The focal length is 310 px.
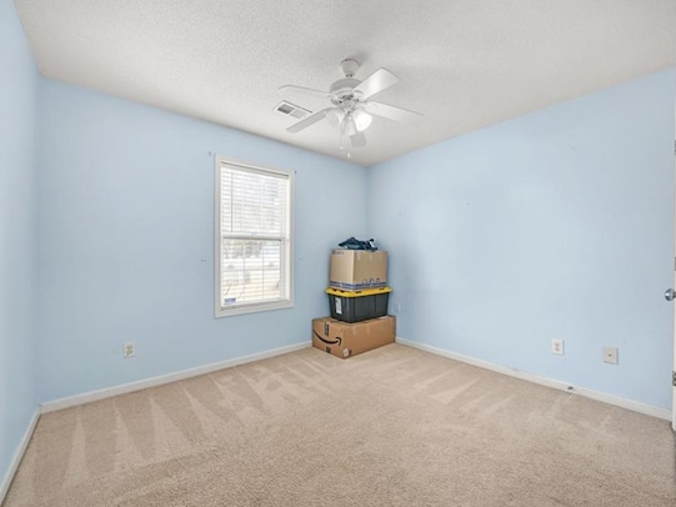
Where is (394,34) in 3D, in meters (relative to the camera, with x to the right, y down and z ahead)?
(0.33, -1.29, 1.81)

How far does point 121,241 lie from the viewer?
2.63 metres

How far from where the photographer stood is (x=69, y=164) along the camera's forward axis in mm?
2417

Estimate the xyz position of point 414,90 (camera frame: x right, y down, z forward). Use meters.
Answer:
(0.61, -1.29, 2.44)

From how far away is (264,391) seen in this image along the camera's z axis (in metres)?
2.62

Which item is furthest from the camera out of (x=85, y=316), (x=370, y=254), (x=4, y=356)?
(x=370, y=254)

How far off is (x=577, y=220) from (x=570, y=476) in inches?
74.1

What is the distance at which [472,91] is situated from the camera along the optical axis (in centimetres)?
245

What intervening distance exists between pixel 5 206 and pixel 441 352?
3697 mm

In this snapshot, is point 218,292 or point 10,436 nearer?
point 10,436

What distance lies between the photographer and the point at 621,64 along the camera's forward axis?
2.04 meters

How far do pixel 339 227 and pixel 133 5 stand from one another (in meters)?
2.91

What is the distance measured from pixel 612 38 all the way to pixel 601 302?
1.83m

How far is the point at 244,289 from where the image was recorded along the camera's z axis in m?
3.38

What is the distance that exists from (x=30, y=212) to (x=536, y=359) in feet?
13.4

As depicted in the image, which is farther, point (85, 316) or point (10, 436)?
point (85, 316)

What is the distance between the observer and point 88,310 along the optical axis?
2.47 metres

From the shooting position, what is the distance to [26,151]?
6.59 feet

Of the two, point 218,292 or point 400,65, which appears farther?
point 218,292

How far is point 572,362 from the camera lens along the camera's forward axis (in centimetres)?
251

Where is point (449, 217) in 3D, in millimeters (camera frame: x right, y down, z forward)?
(1274, -403, 3474)

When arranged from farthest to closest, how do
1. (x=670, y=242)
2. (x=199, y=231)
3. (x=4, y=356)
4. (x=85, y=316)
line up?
(x=199, y=231) → (x=85, y=316) → (x=670, y=242) → (x=4, y=356)

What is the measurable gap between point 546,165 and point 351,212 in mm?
2339
